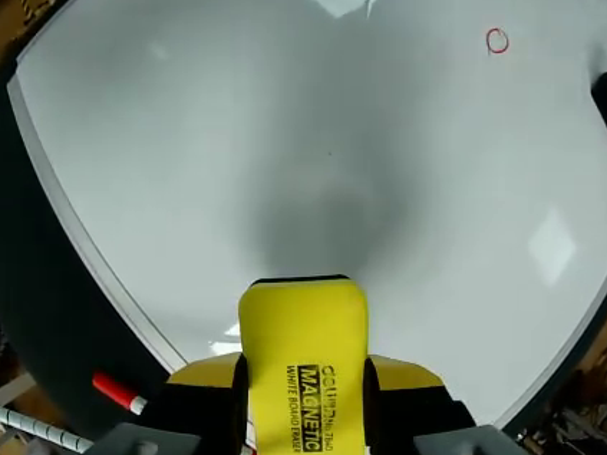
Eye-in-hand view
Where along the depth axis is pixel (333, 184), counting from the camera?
~18.1 cm
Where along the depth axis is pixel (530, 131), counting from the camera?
~18.4 cm
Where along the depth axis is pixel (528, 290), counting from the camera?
~18.7 cm
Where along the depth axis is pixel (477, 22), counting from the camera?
~18.1 cm
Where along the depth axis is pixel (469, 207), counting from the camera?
~18.3 cm
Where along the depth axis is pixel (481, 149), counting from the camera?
~18.3 cm
